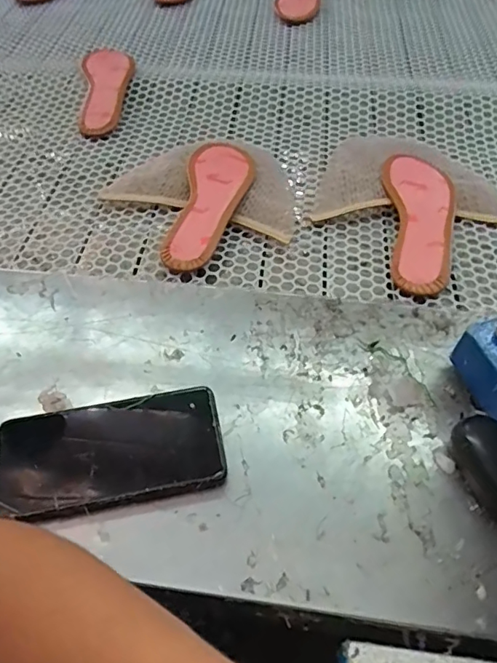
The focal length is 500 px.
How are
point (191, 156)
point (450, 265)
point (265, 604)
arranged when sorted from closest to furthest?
point (265, 604), point (450, 265), point (191, 156)

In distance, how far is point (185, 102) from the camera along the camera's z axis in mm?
681

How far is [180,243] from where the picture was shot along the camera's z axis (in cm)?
51.3

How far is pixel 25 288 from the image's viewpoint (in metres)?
0.460

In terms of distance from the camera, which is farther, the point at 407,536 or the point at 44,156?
the point at 44,156

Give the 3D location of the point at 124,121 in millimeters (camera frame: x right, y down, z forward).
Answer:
(-168, -284, 665)

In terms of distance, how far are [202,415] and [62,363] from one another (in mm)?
133

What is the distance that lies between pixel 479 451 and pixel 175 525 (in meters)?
0.222

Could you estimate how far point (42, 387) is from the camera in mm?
405

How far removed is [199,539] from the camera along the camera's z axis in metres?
0.346

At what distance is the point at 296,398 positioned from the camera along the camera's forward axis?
1.344 feet

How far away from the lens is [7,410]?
0.393 metres

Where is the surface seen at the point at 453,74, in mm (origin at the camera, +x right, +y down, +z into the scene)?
(304, -381, 738)

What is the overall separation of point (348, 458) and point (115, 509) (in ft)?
0.562

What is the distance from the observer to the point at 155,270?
0.506 meters

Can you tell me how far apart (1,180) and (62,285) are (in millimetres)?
233

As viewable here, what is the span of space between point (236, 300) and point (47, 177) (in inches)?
12.56

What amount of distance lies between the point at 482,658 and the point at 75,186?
57.8 centimetres

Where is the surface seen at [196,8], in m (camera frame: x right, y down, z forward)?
(-0.094, -0.580, 0.874)

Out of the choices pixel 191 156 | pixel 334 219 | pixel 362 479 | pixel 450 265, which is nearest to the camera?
pixel 362 479

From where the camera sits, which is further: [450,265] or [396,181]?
[396,181]

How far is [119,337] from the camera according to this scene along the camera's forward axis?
43.9cm
